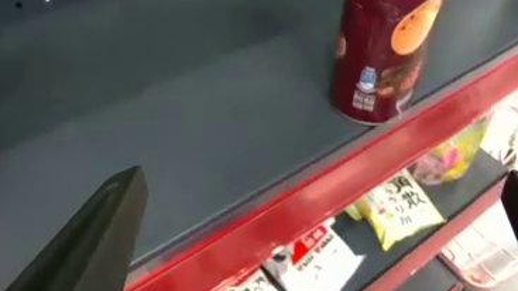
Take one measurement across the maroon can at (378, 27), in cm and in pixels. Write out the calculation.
Actual size ≈ 6.2 cm
Opposite edges: (340, 20), (428, 36)
Size in the image = sqrt((428 - 340)^2 + (36 - 20)^2) = 89 px
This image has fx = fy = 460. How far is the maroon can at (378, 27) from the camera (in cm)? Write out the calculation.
Depth = focal length * actual size / size in the image = 460 * 6.2 / 89 = 32.0 cm
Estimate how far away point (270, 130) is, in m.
0.349
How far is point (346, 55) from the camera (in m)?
0.339
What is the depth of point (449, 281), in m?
1.216
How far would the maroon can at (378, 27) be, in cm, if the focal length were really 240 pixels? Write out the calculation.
Depth = focal length * actual size / size in the image = 240 * 6.2 / 89 = 16.7 cm
